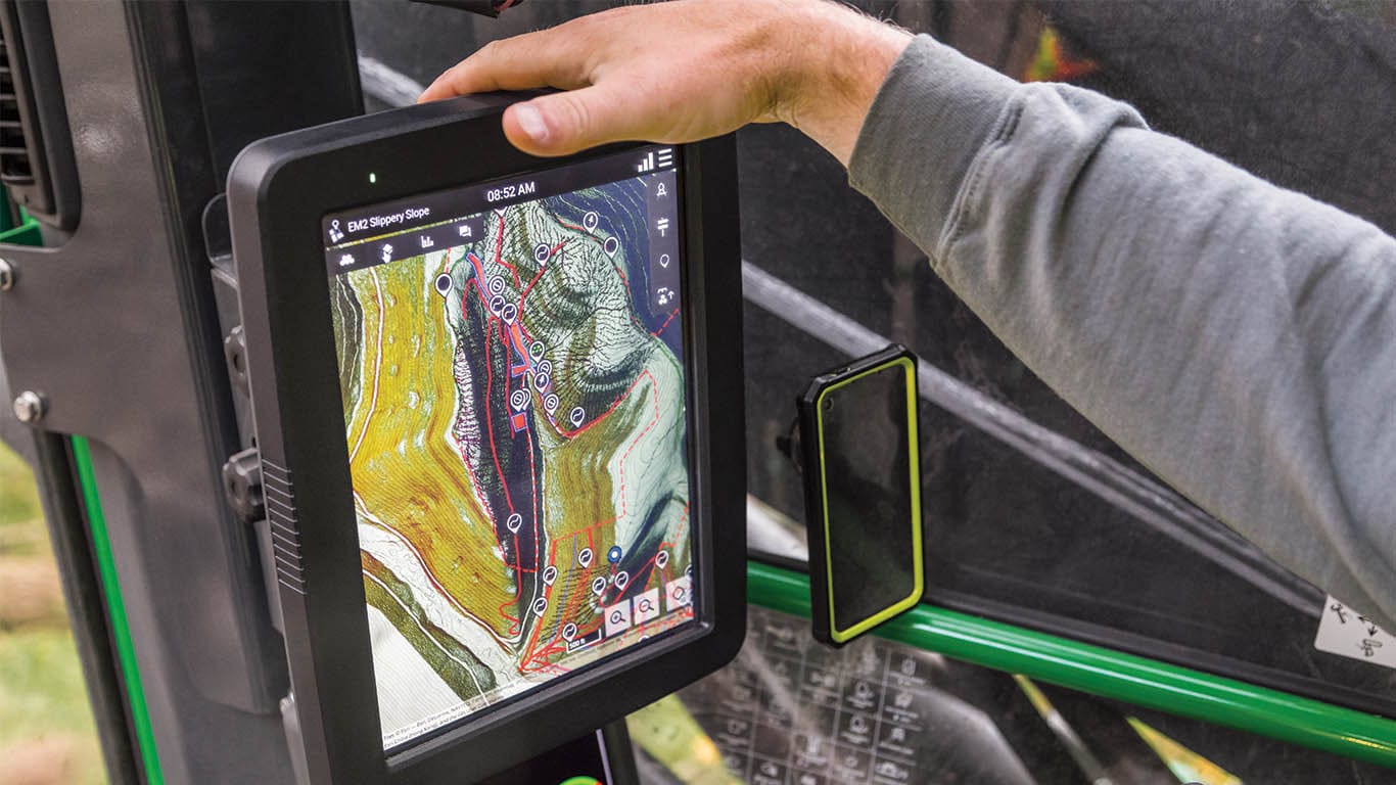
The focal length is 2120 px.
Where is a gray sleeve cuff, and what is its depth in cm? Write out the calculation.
Pixel: (927, 136)
Edges: (891, 220), (958, 52)
Apparent size = √((958 - 891)² + (220 - 52)²) = 181 px
Real size ≈ 7.8 cm
Distance from the camera = focal length × real size / apparent size = 2120 × 7.8 / 181 = 91.4 cm
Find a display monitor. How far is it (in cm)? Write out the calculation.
Pixel: (492, 431)
Edges: (480, 102), (497, 767)
Apparent size = √((497 - 480)² + (767 - 102)²) = 665 px
Real size ≈ 30.5 cm
Distance from the camera = focal length × real size / apparent size = 2120 × 30.5 / 665 = 97.2 cm
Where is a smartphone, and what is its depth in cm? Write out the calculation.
Pixel: (862, 492)
Edges: (858, 635), (870, 355)
Apparent size = √((870 - 858)² + (635 - 355)²) = 280 px
Real size ≈ 16.1 cm
Distance from the camera = focal length × real size / apparent size = 2120 × 16.1 / 280 = 121.9 cm
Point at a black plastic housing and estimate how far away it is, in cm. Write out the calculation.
Pixel: (323, 464)
Edges: (384, 112), (523, 754)
Apparent size = √((523 - 384)² + (754 - 112)²) = 657 px
Real size ≈ 28.5 cm
Distance from the camera = focal length × real size / apparent size = 2120 × 28.5 / 657 = 92.0 cm
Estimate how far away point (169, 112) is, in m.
1.03
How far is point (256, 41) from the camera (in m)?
1.07
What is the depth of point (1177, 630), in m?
1.26
